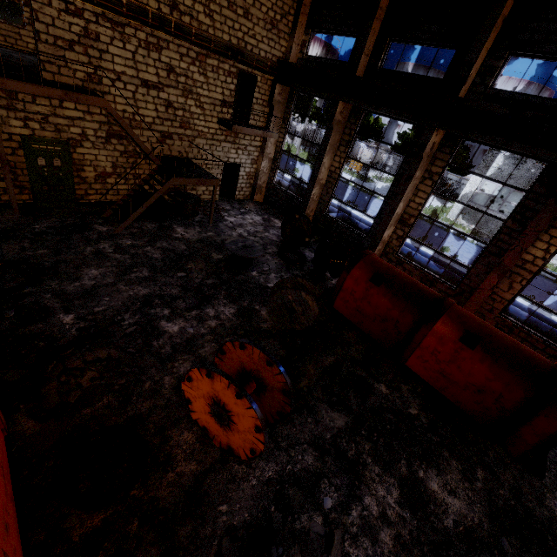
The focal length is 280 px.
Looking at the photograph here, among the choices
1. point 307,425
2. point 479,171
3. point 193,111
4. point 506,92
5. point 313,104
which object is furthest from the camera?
point 313,104

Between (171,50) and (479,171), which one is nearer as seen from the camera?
(171,50)

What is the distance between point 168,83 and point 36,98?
4755 mm

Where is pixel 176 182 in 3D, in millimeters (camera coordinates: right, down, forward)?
(-4122, -3877, 11227)

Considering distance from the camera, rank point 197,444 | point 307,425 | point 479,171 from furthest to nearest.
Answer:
point 479,171, point 307,425, point 197,444

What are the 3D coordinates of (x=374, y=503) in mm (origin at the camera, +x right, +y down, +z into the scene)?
(1886, 4411, 5461)

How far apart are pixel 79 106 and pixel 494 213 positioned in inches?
1374

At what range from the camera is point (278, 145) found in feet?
54.7

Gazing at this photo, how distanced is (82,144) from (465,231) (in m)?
33.0

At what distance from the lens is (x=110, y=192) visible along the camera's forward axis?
41.4ft

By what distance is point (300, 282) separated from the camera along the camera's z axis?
881 cm

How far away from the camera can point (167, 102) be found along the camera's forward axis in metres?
12.1

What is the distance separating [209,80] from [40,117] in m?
6.87

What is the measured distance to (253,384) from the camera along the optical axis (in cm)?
555

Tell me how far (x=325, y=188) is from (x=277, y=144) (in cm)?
450

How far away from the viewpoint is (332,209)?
18.6 metres

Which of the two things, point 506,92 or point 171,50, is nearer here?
point 506,92

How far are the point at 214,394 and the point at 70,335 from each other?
4215 mm

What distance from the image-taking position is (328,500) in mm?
5129

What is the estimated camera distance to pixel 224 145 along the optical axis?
592 inches

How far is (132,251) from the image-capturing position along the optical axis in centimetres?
1004

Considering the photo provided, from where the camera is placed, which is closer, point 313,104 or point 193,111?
point 193,111

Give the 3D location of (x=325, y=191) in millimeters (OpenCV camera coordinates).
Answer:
(2507, -4708, 14992)
